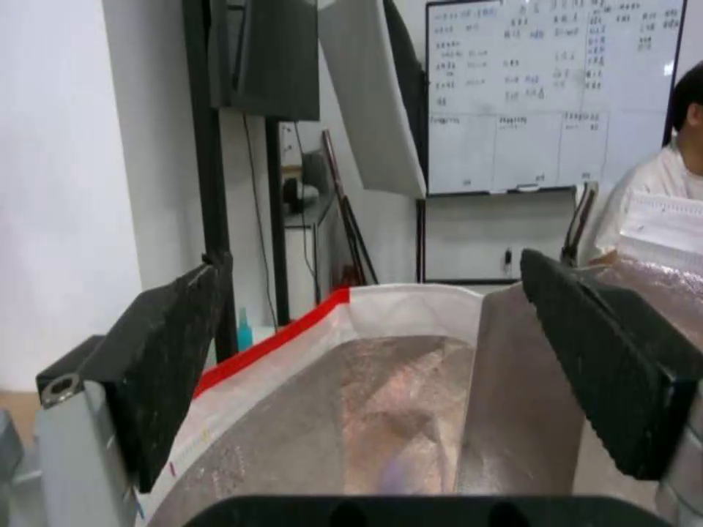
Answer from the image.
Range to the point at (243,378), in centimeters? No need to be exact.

Approximately 17 centimeters

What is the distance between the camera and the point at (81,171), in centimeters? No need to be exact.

Approximately 63 centimeters

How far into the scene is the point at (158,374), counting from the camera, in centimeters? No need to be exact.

Approximately 8 centimeters

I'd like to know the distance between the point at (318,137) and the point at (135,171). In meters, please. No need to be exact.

Approximately 2.04 meters

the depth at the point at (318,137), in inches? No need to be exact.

Approximately 102 inches

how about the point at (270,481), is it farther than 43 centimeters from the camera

No

